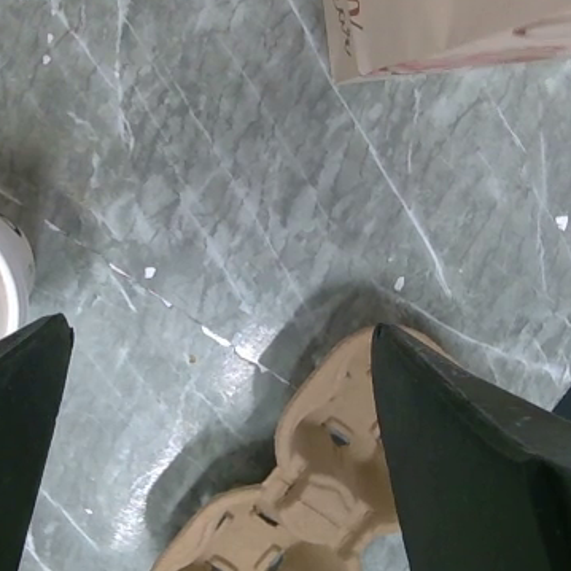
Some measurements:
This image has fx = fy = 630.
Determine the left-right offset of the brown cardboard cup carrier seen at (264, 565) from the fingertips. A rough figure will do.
Right by 2 cm.
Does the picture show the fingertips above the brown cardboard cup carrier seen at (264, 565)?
Yes.
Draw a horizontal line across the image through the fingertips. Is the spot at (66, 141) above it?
Yes.
